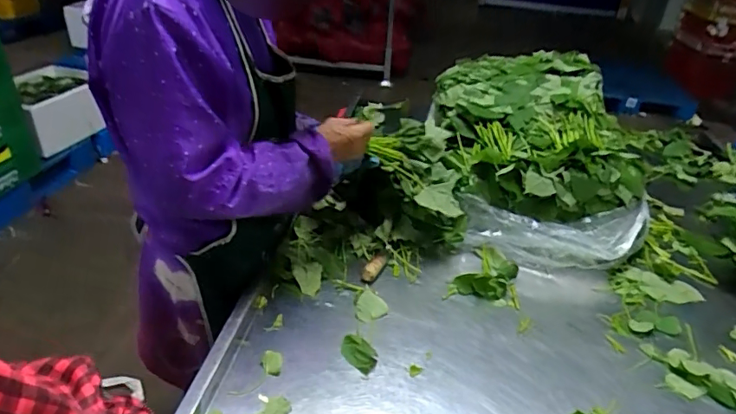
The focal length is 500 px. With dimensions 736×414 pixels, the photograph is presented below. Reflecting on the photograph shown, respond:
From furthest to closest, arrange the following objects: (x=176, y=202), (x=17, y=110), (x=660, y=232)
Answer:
(x=17, y=110) → (x=660, y=232) → (x=176, y=202)

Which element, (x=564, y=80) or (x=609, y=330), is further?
(x=564, y=80)

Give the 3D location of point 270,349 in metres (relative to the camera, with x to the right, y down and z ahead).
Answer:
(-0.147, 0.214, 0.757)

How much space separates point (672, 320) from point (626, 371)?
177 mm

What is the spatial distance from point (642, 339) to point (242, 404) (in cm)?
64.9

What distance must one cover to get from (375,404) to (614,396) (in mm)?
350

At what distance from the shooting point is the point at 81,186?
2547mm

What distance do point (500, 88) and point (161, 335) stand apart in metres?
0.92

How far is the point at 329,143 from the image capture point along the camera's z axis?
2.736ft

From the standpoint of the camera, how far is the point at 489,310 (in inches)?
34.45

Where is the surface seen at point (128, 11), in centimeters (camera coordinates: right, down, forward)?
(-30.4, -24.8, 63.9)

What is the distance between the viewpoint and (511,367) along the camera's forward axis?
77.2 cm

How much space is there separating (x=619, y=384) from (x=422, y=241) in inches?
16.58

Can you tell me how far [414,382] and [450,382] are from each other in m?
0.06

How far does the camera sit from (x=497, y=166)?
0.99 meters

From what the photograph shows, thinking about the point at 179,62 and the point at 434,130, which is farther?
the point at 434,130

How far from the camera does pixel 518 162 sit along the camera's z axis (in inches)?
39.95

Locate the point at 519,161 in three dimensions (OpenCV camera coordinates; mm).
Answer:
(302, -91, 1007)

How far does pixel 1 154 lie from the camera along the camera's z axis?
216.9 centimetres

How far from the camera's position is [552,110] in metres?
1.16

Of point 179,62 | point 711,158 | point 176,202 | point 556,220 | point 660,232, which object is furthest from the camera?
point 711,158

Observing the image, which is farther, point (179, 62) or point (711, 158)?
point (711, 158)

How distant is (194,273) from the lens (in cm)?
87.5
